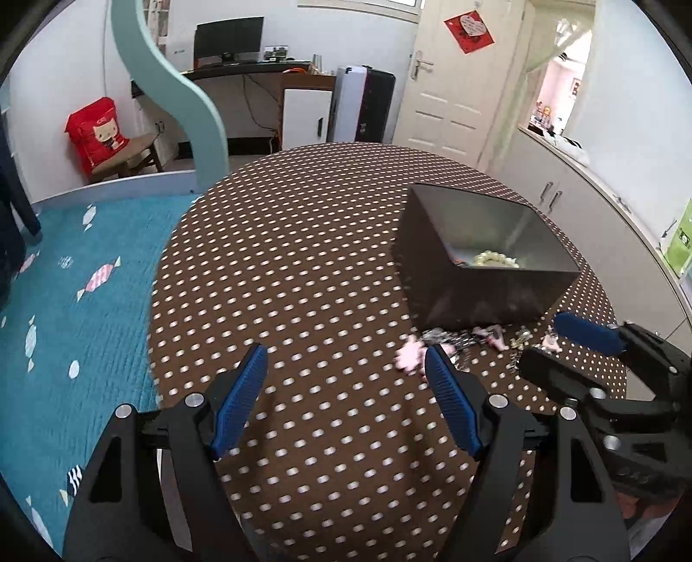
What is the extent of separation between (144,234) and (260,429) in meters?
0.711

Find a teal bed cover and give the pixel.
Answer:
(74, 303)

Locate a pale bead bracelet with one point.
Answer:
[495,260]

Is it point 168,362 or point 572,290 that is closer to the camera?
point 168,362

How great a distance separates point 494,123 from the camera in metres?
1.778

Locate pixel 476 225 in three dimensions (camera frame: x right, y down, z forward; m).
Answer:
(0.129, -0.052, 0.237)

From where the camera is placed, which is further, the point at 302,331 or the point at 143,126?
the point at 143,126

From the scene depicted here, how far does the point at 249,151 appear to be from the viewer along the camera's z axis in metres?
1.975

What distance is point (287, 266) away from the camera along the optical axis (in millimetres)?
210

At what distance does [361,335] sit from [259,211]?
0.540 ft

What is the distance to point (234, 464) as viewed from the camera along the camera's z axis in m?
0.108

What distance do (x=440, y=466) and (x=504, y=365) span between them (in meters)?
0.096

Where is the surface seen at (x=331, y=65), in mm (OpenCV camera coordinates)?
(-105, -1585, 1511)

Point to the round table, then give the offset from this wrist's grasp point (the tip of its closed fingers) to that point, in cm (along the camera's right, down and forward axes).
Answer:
(303, 242), offset (-3.7, -6.6, 10.1)

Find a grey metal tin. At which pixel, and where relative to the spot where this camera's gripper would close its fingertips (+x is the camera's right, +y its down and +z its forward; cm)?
(489, 298), offset (10.0, -2.0, 3.5)

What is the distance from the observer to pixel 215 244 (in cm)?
21.5

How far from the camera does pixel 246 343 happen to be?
16.0 centimetres

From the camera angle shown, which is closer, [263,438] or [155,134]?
[263,438]

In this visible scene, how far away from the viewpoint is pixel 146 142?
1082mm

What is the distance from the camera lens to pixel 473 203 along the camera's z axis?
215 mm

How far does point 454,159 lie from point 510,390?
2.395 m
